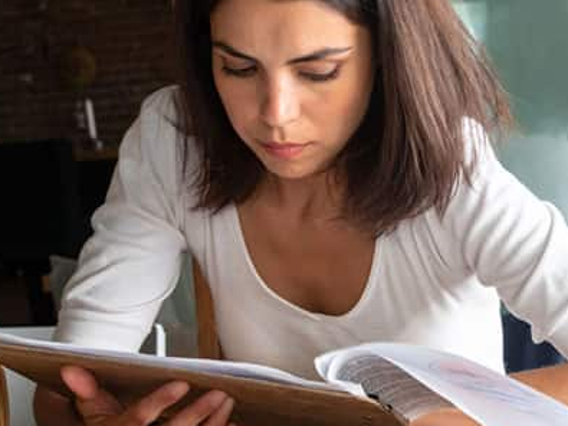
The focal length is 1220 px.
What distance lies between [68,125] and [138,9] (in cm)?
105

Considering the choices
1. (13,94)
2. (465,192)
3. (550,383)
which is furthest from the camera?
(13,94)

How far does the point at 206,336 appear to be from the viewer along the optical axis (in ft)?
6.68

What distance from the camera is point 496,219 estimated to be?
1.12 meters

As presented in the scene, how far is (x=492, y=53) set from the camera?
215 cm

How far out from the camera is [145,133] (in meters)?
1.36

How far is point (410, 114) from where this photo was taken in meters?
1.16

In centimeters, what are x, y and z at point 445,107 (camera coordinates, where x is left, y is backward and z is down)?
(-16, -119, -10)

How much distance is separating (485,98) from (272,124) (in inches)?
11.2

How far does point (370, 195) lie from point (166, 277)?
0.24m

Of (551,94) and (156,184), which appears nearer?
(156,184)

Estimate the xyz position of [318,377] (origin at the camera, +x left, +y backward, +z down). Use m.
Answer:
(-0.04, -1.28, 0.17)

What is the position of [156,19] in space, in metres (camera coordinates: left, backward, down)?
(0.92, -8.79, -1.39)

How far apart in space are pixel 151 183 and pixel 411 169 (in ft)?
1.04

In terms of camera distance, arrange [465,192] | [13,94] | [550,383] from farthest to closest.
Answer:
[13,94]
[465,192]
[550,383]

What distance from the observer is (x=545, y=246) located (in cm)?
108

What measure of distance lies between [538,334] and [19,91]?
8593 millimetres

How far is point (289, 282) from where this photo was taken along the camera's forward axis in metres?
1.27

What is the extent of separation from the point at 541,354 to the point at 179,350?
64 cm

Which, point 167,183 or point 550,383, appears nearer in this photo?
point 550,383

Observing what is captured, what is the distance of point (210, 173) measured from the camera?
4.25 feet

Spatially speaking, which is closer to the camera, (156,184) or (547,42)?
(156,184)

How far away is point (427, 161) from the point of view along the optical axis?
1154 mm
